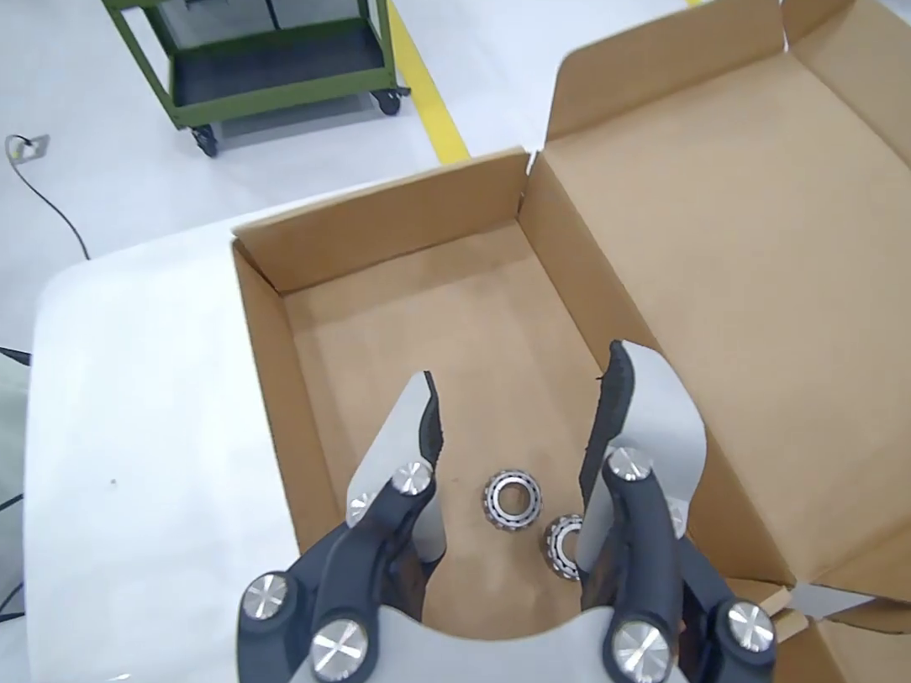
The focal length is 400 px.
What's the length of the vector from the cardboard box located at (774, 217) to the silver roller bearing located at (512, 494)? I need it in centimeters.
23.6 centimeters

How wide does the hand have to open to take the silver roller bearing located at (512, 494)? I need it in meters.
0.035 meters

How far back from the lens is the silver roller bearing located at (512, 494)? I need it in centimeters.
25.4 centimeters

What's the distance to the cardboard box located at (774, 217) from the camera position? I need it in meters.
0.237 meters

